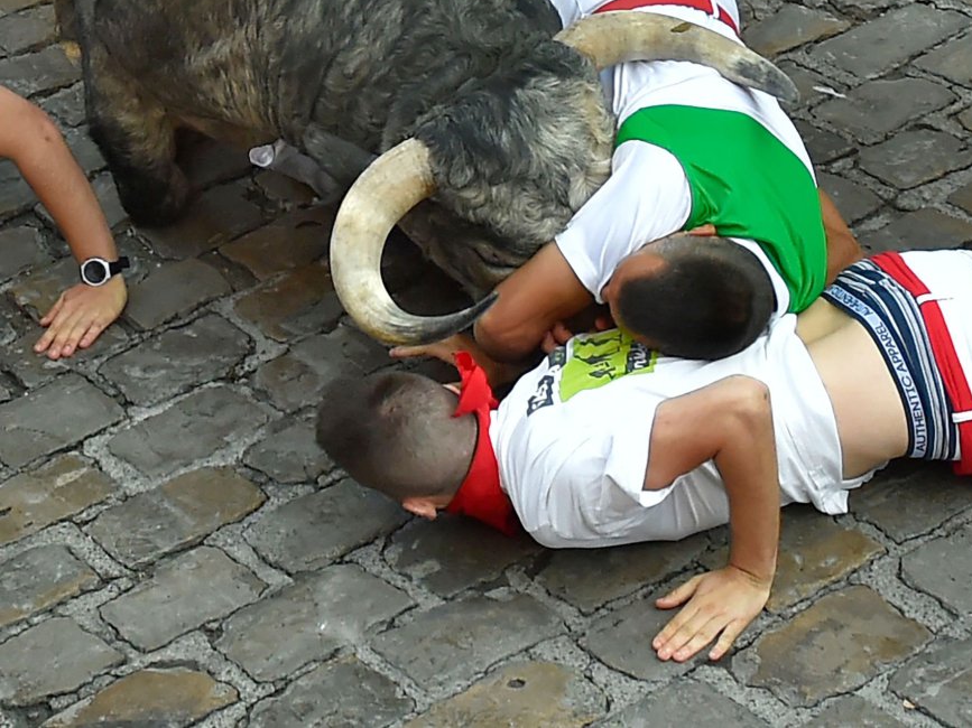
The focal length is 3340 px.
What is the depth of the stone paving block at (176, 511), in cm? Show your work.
Edge pixels: (102, 547), (249, 480)
Real size: about 35.3 cm
Apparent size = sqrt((249 - 102)^2 + (547 - 480)^2) = 162 px
Distance = focal length * real size / apparent size = 3340 * 35.3 / 162 = 727.8 cm
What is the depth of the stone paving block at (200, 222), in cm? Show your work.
Edge pixels: (154, 252), (254, 202)
Real size: about 31.5 cm
Apparent size = sqrt((254 - 154)^2 + (252 - 202)^2) = 112 px
Distance = focal length * real size / apparent size = 3340 * 31.5 / 112 = 939.4 cm
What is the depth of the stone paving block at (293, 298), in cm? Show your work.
Edge pixels: (237, 316), (330, 281)
Real size: about 25.7 cm
Apparent size = sqrt((330 - 237)^2 + (316 - 281)^2) = 99 px
Distance = focal length * real size / apparent size = 3340 * 25.7 / 99 = 867.1 cm
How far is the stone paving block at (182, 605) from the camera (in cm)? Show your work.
Edge pixels: (119, 633), (243, 566)
Real size: about 28.8 cm
Apparent size = sqrt((243 - 119)^2 + (633 - 566)^2) = 141 px
Distance = focal length * real size / apparent size = 3340 * 28.8 / 141 = 682.2 cm
